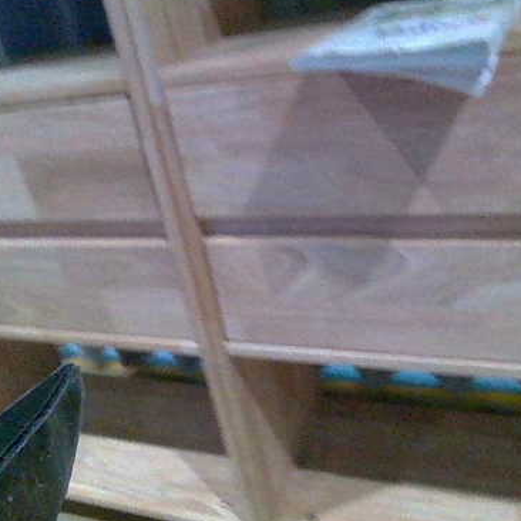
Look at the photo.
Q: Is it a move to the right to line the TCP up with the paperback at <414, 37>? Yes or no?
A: Yes.
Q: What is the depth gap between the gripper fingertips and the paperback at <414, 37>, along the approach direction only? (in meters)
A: Roughly 0.336 metres.
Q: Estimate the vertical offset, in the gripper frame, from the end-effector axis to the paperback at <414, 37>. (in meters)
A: Up 0.007 metres.
